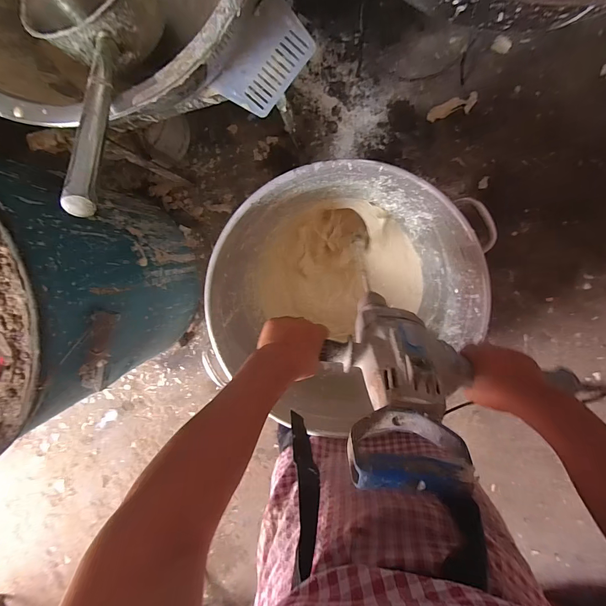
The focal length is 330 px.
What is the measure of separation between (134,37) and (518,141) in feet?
3.54

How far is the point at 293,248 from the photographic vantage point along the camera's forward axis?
110.4 cm

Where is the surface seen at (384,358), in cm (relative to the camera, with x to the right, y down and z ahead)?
(10.3, 7.0, 41.0)

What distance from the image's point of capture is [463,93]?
1006 mm

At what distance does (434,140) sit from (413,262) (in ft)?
1.34

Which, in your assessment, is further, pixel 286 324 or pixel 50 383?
pixel 50 383

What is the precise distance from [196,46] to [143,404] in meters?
1.22

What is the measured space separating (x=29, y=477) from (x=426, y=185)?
1.84 metres

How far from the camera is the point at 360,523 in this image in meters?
0.34

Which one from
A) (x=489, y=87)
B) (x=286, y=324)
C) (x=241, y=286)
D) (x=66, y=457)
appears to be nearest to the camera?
(x=286, y=324)

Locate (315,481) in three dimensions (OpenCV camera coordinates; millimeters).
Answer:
(15, 214, 391)

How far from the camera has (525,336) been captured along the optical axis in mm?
1107

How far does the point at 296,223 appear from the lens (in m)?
1.04

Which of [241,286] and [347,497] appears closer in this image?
[347,497]

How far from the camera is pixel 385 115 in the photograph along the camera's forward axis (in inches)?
40.17

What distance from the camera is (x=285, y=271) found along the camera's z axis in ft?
3.52

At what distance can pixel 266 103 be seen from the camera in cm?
55.7

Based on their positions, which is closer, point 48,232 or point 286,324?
point 286,324

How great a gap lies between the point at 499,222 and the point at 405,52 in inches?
24.00

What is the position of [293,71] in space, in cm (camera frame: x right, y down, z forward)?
(-1.5, -38.8, 54.7)

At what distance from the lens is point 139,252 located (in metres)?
0.77

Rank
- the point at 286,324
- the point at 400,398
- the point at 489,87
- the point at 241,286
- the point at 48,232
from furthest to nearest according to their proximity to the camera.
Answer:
the point at 489,87 → the point at 241,286 → the point at 48,232 → the point at 286,324 → the point at 400,398

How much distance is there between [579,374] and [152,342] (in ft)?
4.55
